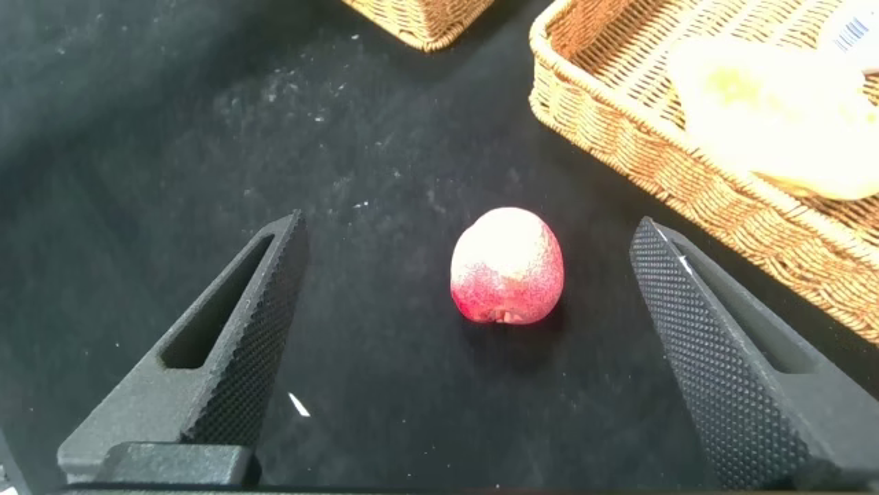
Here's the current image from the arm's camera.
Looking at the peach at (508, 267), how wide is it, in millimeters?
about 65 mm
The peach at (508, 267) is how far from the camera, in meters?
about 0.245 m
